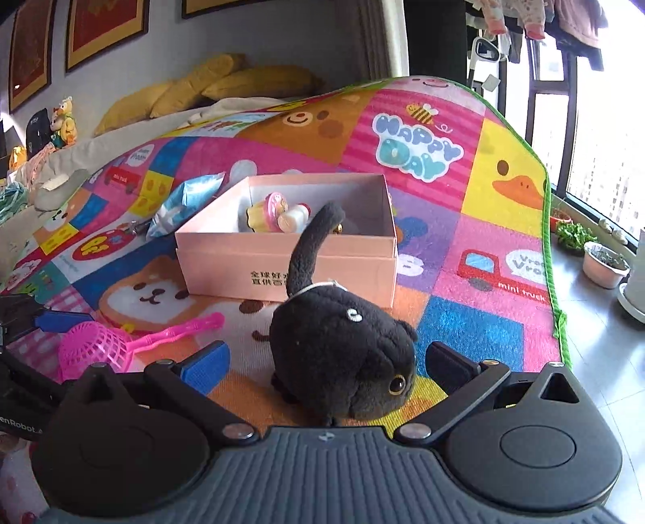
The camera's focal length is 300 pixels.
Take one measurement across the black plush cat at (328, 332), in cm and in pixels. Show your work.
True size ≈ 9.6 cm
Endpoints: (288, 265), (380, 418)
Size in pixels = sqrt((380 - 288)^2 + (418 - 265)^2) = 179 px
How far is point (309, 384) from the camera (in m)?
0.14
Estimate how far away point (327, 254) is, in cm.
23.6
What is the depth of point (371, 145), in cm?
42.3
